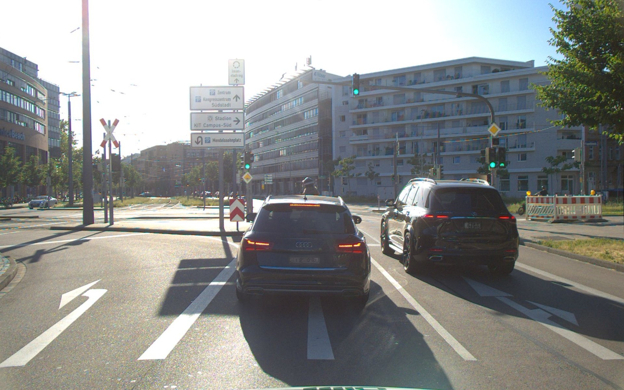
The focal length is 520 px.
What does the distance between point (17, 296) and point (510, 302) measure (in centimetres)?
747

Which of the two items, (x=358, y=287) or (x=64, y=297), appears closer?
(x=358, y=287)

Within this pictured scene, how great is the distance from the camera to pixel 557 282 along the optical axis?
9.14m

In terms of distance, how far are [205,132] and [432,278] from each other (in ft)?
40.9

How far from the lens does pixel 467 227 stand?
30.2ft

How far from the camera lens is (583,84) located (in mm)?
11208

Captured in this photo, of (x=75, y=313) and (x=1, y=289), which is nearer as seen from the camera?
(x=75, y=313)

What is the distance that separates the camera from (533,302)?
747cm

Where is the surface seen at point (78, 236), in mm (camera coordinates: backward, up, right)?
(-18825, -1522, -8546)

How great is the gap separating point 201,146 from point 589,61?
12846mm

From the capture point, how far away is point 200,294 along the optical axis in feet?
25.6

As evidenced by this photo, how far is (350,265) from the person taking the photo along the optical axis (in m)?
6.54

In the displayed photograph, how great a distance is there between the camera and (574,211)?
874 inches

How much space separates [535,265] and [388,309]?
5.51 metres

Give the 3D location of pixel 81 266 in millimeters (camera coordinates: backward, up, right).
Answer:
(-11316, -1531, -5085)

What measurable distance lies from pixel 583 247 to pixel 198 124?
1314cm

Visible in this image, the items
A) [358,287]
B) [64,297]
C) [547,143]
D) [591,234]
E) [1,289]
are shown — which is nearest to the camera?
[358,287]

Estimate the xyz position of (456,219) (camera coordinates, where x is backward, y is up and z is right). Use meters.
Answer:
(-9.12, -0.46, 2.43)

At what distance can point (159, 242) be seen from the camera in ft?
51.2

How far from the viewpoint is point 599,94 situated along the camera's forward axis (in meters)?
11.3

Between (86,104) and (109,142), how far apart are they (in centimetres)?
257

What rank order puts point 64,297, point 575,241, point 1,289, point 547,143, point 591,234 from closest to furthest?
1. point 64,297
2. point 1,289
3. point 575,241
4. point 591,234
5. point 547,143

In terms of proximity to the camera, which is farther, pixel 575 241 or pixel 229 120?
pixel 229 120
